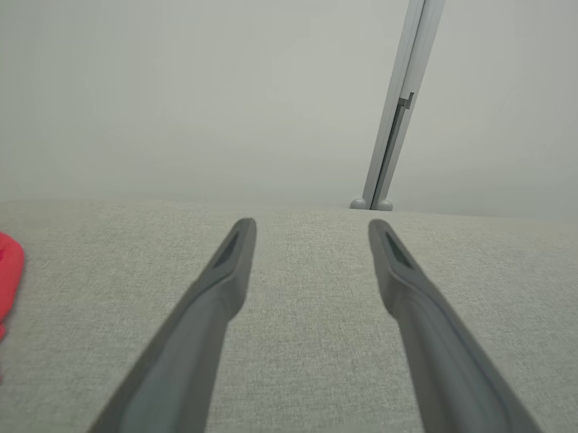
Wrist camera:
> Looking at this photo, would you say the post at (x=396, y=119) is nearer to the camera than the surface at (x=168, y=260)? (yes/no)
No.
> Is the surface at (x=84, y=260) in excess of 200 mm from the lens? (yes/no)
Yes.
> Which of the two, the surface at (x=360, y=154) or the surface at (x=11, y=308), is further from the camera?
The surface at (x=360, y=154).
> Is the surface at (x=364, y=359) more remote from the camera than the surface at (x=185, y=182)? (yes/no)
No.
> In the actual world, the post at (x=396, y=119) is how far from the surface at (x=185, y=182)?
Roughly 495 mm.
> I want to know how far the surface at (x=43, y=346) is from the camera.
Roughly 205 mm.
